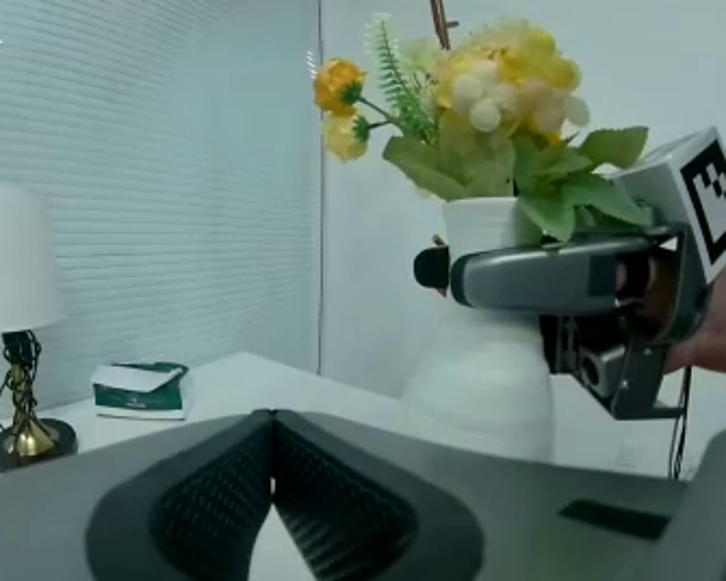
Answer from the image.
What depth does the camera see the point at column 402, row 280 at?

Depth: 122.3 centimeters.

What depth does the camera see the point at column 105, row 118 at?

Depth: 43.3 centimeters.

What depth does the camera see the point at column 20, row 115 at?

Depth: 29.6 centimeters.

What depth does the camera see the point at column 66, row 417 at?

Depth: 39.1 centimeters.

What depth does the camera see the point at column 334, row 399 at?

Depth: 63.1 centimeters.

